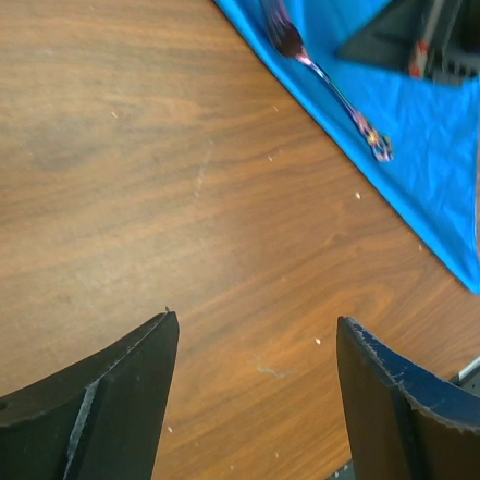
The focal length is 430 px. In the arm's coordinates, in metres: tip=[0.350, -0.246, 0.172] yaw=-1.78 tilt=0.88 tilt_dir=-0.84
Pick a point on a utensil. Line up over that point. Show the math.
Utensil: pixel (285, 37)
Going straight down, the gripper lands at: (123, 256)
Error right in the picture ≈ 0.122 m
Error up in the picture ≈ 0.153 m
Picture right, in the arm's axes = (cos(yaw), sin(yaw)) = (cos(-1.78), sin(-1.78)) = (-0.208, -0.978)
Picture up, in the arm's axes = (-sin(yaw), cos(yaw)) = (0.978, -0.208)
Move = error right · picture right + error up · picture up = 0.122 · (-0.208, -0.978) + 0.153 · (0.978, -0.208) = (0.124, -0.151) m
New position = tip + move = (0.350, -0.246) + (0.124, -0.151) = (0.474, -0.397) m
Distance to move = √(0.124² + (-0.151)²) = 0.195 m
Already lined up (within 0.02 m)? 0.195 ≥ 0.02, so no
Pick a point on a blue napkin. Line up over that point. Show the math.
Blue napkin: pixel (430, 121)
Going straight down, the gripper lands at: (123, 256)
Error right in the picture ≈ 0.316 m
Error up in the picture ≈ 0.111 m
Picture right, in the arm's axes = (cos(yaw), sin(yaw)) = (cos(-1.78), sin(-1.78)) = (-0.208, -0.978)
Picture up, in the arm's axes = (-sin(yaw), cos(yaw)) = (0.978, -0.208)
Move = error right · picture right + error up · picture up = 0.316 · (-0.208, -0.978) + 0.111 · (0.978, -0.208) = (0.043, -0.332) m
New position = tip + move = (0.350, -0.246) + (0.043, -0.332) = (0.393, -0.578) m
Distance to move = √(0.043² + (-0.332)²) = 0.335 m
Already lined up (within 0.02 m)? 0.335 ≥ 0.02, so no
